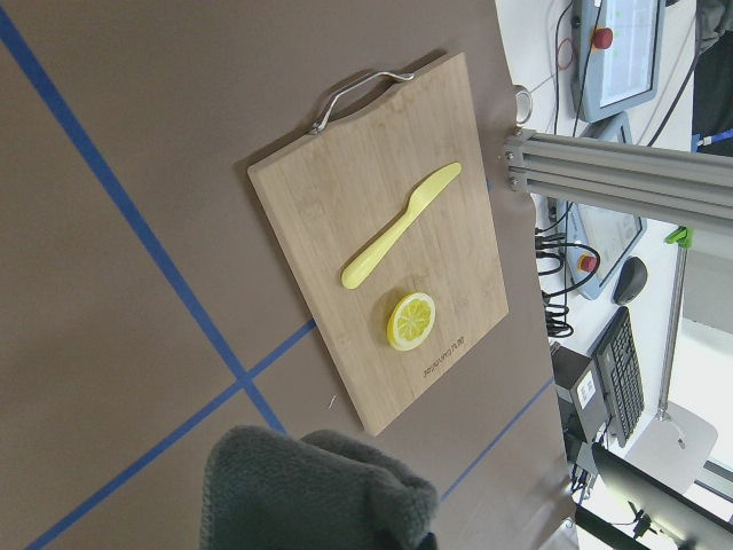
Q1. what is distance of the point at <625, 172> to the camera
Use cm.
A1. 50.3

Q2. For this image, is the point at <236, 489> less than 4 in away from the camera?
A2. no

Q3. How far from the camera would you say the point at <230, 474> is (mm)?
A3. 170

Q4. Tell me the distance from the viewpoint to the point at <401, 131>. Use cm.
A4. 47.0

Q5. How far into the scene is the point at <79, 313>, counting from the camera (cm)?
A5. 35.9

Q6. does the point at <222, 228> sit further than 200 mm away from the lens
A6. yes

